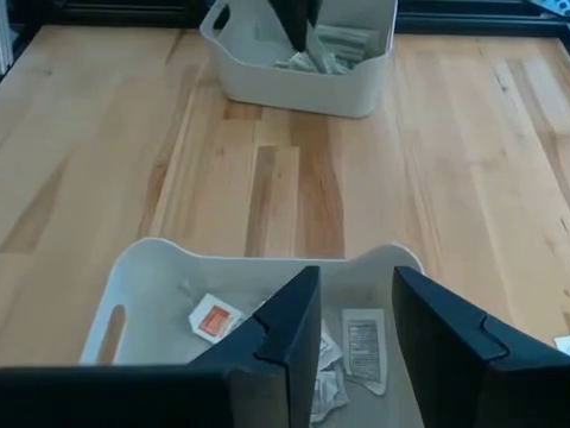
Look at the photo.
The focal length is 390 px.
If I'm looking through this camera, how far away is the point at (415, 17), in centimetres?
52.1
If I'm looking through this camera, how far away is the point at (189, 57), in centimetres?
50.9
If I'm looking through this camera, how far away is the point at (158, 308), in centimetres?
29.1
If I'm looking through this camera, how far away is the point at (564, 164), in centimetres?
37.8
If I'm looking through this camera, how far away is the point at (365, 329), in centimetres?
29.1
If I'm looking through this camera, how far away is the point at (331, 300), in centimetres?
30.4
